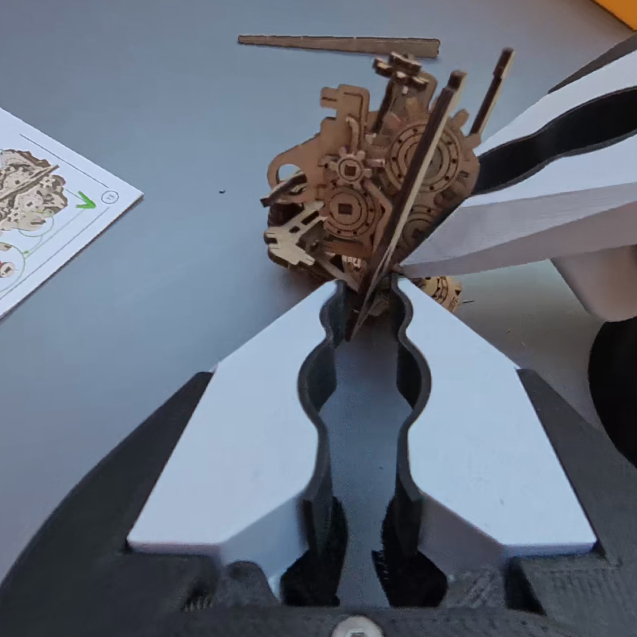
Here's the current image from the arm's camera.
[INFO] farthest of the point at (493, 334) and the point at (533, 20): the point at (533, 20)
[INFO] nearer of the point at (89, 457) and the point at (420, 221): the point at (420, 221)
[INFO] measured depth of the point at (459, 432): 3 in
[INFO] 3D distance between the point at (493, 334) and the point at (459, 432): 4 in
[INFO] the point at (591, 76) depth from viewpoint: 5 in
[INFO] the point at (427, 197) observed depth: 5 in
